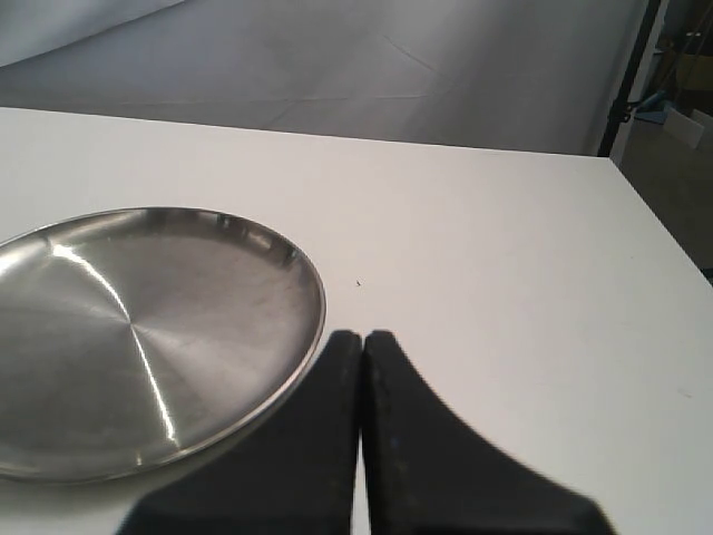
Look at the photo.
How far are the tips of the gripper jaws from the plate at (x=133, y=333)? Answer: I'd put it at 10.9 inches.
